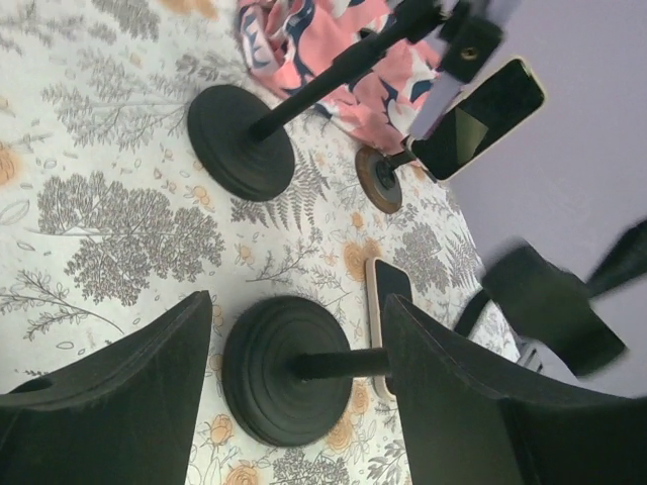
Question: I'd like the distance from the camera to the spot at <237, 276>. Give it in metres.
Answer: Roughly 0.341 m

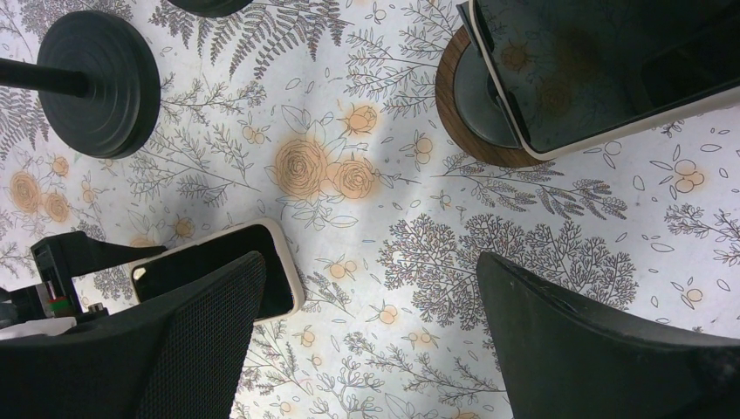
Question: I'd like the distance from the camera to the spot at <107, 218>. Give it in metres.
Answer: Roughly 0.328 m

